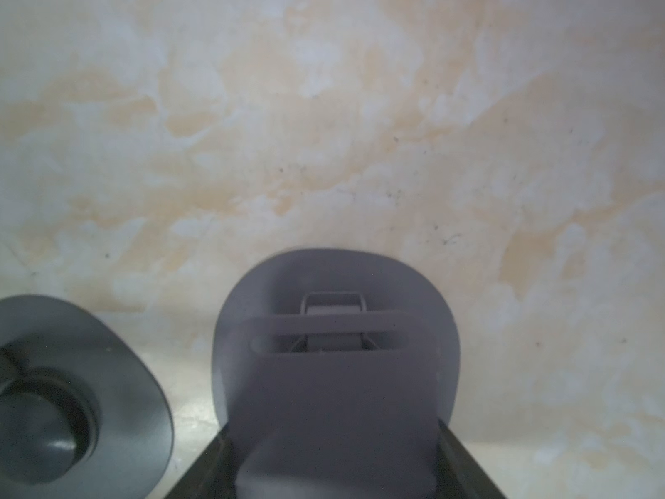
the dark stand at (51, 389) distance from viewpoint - 9.5 centimeters
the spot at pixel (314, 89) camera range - 8.5 centimeters
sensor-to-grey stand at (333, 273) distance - 8.9 centimeters
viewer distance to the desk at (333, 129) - 8.6 centimeters
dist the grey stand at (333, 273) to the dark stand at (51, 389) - 10.3 centimeters
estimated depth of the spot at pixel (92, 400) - 9.6 centimeters
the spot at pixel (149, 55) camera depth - 8.5 centimeters
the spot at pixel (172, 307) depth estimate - 9.3 centimeters
